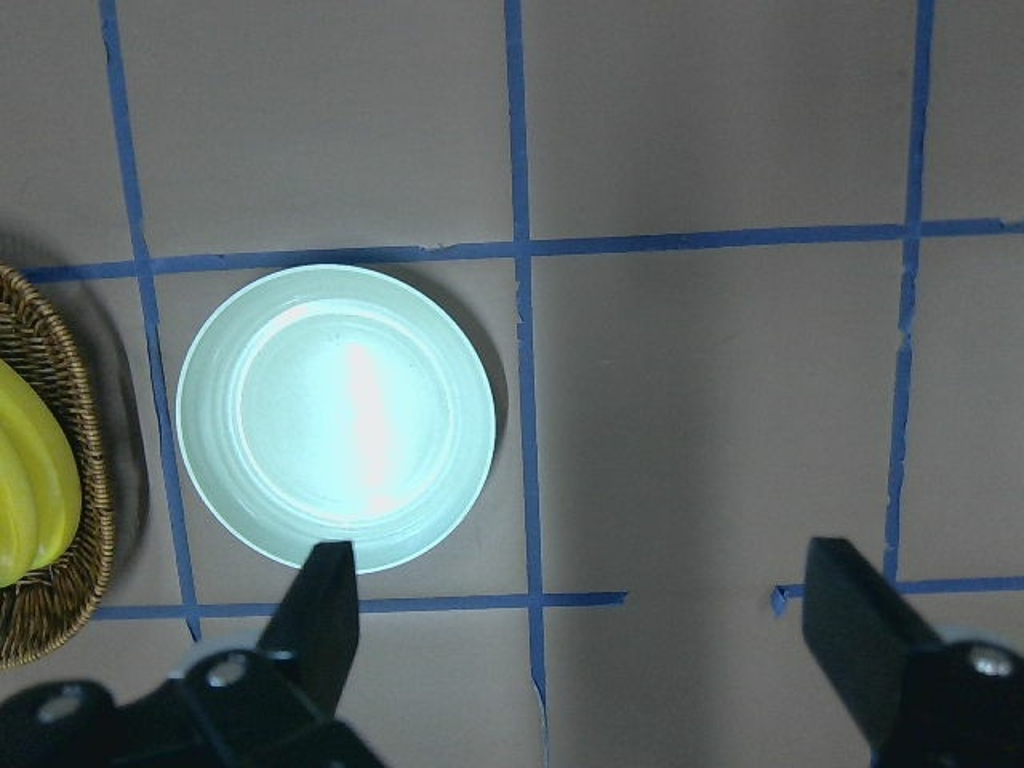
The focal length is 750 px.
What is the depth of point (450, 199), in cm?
45.8
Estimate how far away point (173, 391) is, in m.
0.484
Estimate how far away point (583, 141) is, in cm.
45.0
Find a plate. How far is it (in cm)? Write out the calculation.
Position in the image: (336, 404)
Opposite edges: (176, 405), (495, 430)
Size in pixels = √((495 - 176)² + (430 - 405)²) = 320 px
True size ≈ 19.8 cm
Depth = focal length · true size / size in pixels = 750 · 19.8 / 320 = 46.4 cm
